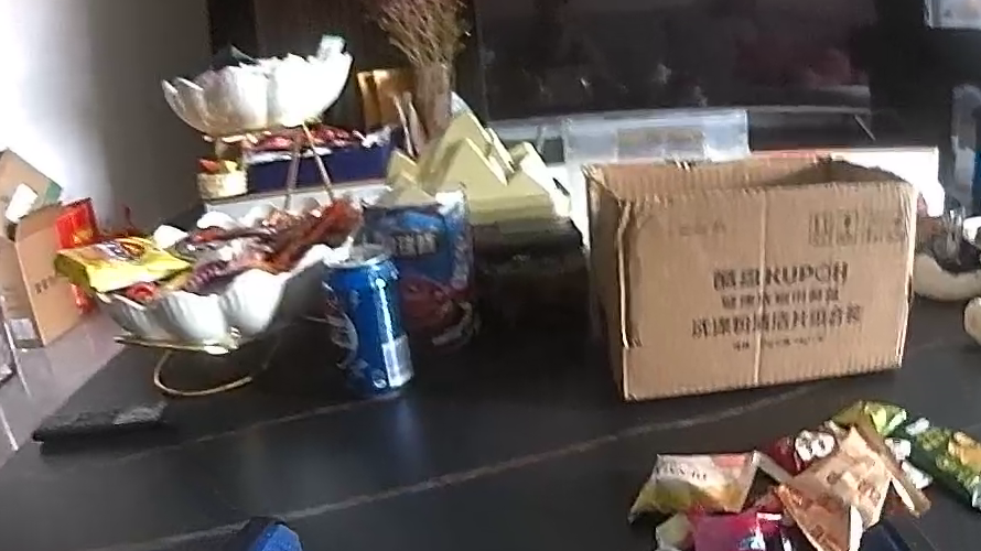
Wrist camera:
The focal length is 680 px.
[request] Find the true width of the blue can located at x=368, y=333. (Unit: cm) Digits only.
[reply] 5.5
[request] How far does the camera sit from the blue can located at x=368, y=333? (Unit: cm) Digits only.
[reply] 49.1
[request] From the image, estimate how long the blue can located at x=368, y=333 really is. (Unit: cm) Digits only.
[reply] 11.2
